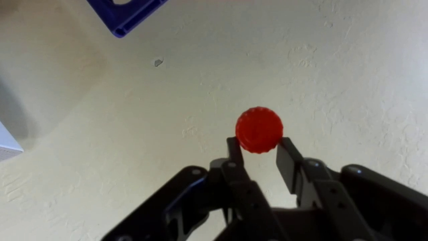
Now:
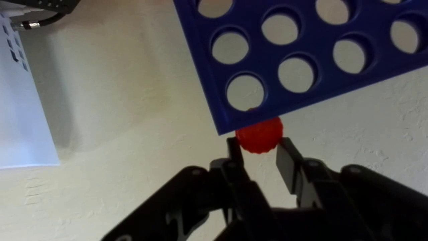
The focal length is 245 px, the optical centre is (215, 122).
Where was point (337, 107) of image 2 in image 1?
[259, 18]
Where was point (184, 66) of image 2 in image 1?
hidden
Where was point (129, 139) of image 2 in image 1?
[82, 110]
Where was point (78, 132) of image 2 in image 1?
[33, 119]
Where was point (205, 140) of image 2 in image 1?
[151, 87]
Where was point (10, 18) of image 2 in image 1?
out of view
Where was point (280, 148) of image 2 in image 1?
on the gripper
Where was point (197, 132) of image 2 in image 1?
[142, 82]
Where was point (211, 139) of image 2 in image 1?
[156, 85]
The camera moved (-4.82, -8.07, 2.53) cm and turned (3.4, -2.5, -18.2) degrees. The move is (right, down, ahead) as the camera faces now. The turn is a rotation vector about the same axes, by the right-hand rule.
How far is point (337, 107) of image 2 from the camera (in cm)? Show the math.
Match in image 1: (259, 18)
Lens distortion: small
Corrected for the turn = (259, 18) rotated by (-3.4, 2.5, 18.2) degrees = (297, 54)
Shift in y = 54 − 107 = -53 px
Pixels from centre = 54 − 122 = -68 px
Depth = (focal length × move down − pixels from centre × move ahead) / shift = (245 × (-8.07) − (-68) × 2.53) / (-53) = (-1977.15 − (-172.04)) / (-53) = -1805.11 / (-53) = 34.1 cm
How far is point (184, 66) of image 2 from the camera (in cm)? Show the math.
Match in image 1: hidden, so can't triangulate
Depth ≈ 35.2 cm
